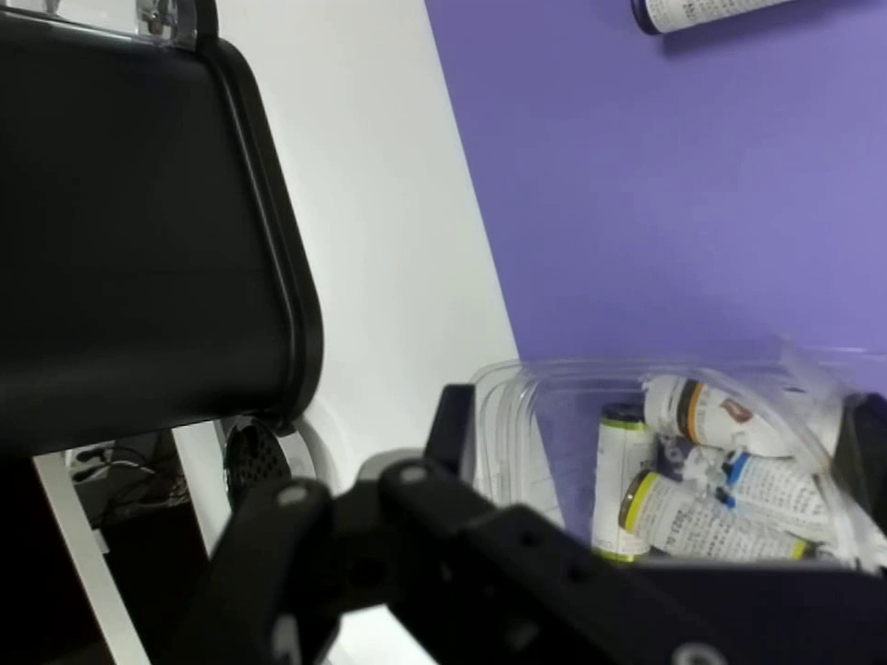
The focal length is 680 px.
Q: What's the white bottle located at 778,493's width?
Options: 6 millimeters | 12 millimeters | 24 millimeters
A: 24 millimeters
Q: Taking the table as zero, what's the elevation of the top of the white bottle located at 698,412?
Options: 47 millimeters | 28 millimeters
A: 28 millimeters
